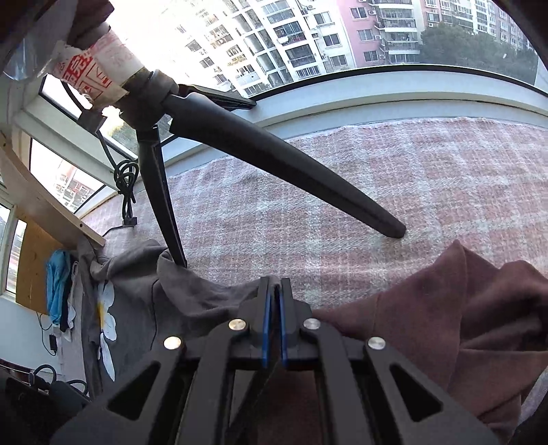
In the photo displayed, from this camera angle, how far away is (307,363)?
6.1cm
